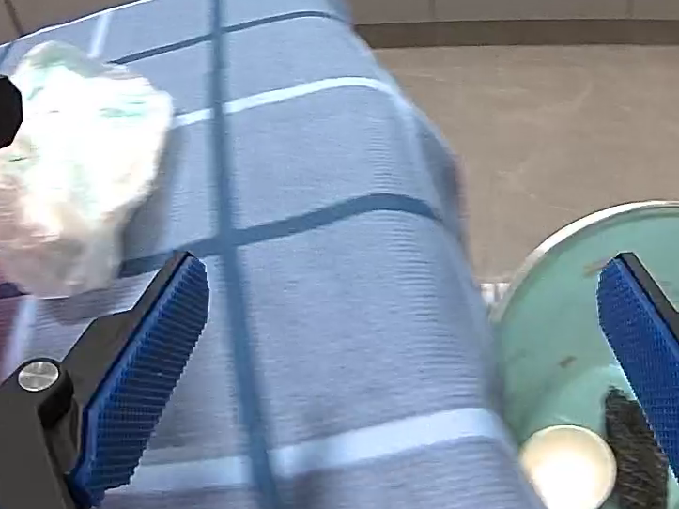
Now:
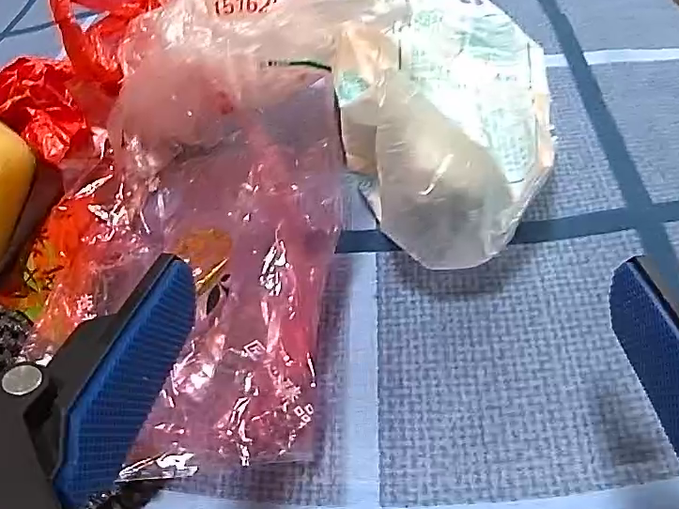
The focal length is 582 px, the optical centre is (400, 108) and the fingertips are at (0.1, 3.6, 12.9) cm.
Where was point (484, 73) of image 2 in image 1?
[109, 141]
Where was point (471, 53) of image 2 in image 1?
[106, 125]
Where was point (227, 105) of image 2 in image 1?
out of view
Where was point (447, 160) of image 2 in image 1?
[36, 216]
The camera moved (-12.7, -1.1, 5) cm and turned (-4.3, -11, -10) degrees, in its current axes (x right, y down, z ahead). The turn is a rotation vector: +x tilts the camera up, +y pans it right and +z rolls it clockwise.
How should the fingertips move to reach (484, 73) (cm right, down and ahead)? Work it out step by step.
Same point in image 1: (109, 141)
Lens distortion: too large to triangulate
Depth ≈ 23.5 cm
Right of the camera = (x − centre x) × depth / focal length = (484 − 400) × 23.5 / 582 = 3.4 cm
Down from the camera = (y − centre y) × depth / focal length = (73 − 108) × 23.5 / 582 = -1.4 cm
Offset = (right, down, depth) − fingertips = (3.4, -1.4, 23.5) − (0.1, 3.6, 12.9) = (3.3, -5.0, 10.6) cm
Is that point where the fingertips would close? no
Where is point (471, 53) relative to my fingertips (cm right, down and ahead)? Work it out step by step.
Same point in image 1: (106, 125)
Lens distortion: too large to triangulate
Depth ≈ 24.8 cm
Right of the camera = (x − centre x) × depth / focal length = (471 − 400) × 24.8 / 582 = 3.0 cm
Down from the camera = (y − centre y) × depth / focal length = (53 − 108) × 24.8 / 582 = -2.3 cm
Offset = (right, down, depth) − fingertips = (3.0, -2.3, 24.8) − (0.1, 3.6, 12.9) = (2.9, -5.9, 11.9) cm
Is that point where the fingertips would close? no
